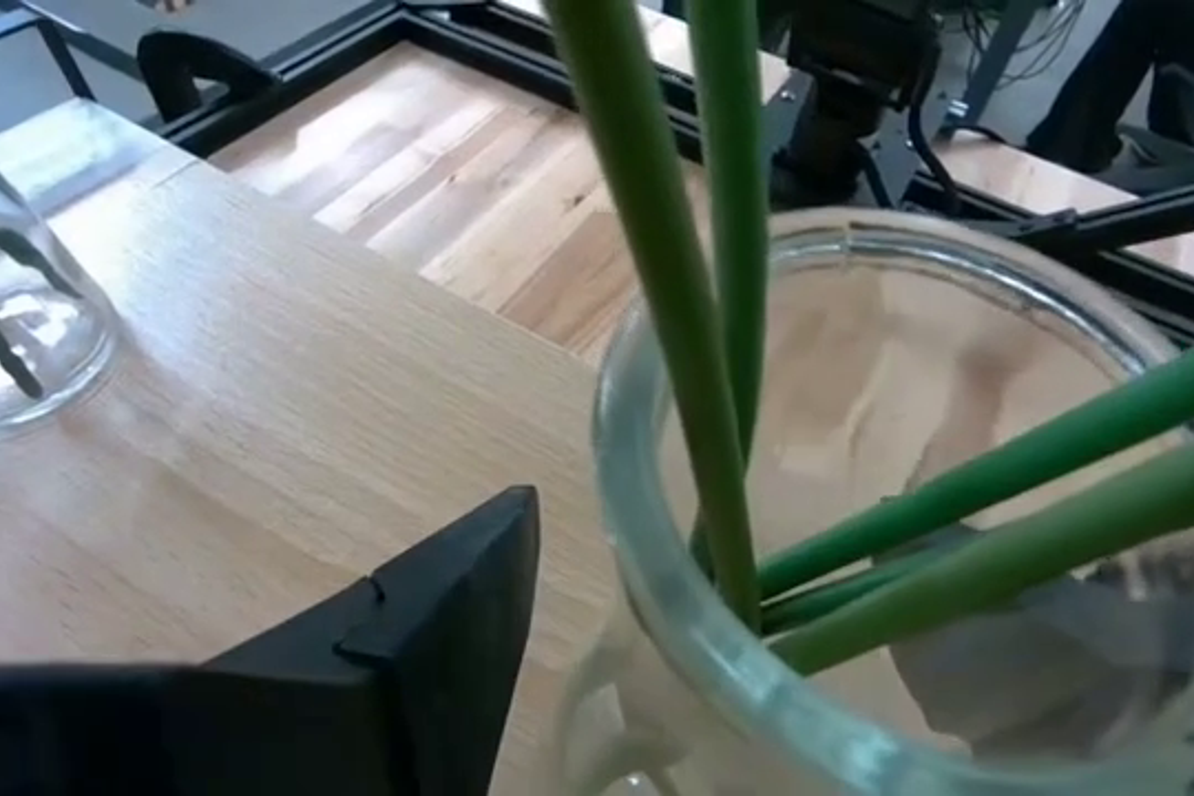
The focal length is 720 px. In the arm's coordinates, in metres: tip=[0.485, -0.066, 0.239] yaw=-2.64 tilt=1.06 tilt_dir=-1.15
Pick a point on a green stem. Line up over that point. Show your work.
Green stem: at (956, 496)
Going straight down, the gripper lands at: (650, 698)
Offset right in the picture: about 0.021 m
Offset up in the picture: about -0.012 m (measured parallel to the ground, though from here the point appears above the landing spot)
Picture right, in the arm's axes = (cos(yaw), sin(yaw)) = (cos(-2.64), sin(-2.64)) = (-0.877, -0.481)
Picture up, in the arm's axes = (-sin(yaw), cos(yaw)) = (0.481, -0.877)
Move = offset right * picture right + offset up * picture up = 0.021 * (-0.877, -0.481) + (-0.012) * (0.481, -0.877) = (-0.024, 0.000) m
Target = tip + move = (0.485, -0.066) + (-0.024, 0.000) = (0.461, -0.066) m
Length of the move = sqrt((-0.024)^2 + 0.000^2) = 0.024 m
Lined up to begin with (within 0.02 m)? 0.024 >= 0.02, so no
